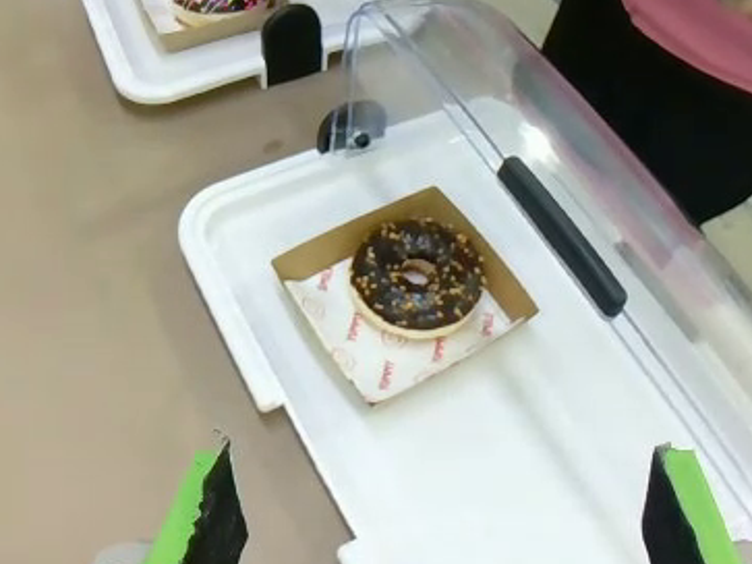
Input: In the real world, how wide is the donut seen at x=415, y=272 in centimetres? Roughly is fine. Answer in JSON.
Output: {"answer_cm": 9}
